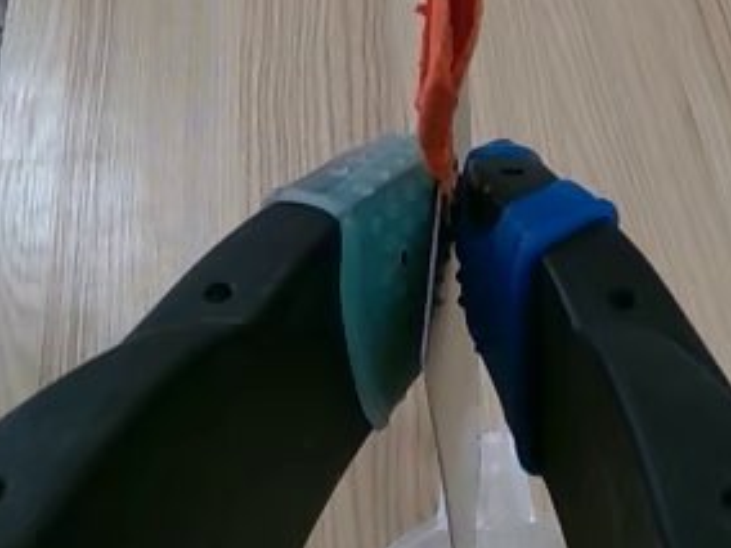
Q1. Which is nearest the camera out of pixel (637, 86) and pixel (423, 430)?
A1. pixel (423, 430)

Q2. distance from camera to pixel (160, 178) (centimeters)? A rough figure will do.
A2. roughly 50 cm

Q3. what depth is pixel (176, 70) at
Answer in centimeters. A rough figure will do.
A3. roughly 53 cm

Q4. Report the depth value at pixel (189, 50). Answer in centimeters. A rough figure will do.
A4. roughly 54 cm

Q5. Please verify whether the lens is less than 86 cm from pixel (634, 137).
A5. yes

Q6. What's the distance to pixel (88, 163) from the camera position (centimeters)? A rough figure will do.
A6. roughly 51 cm

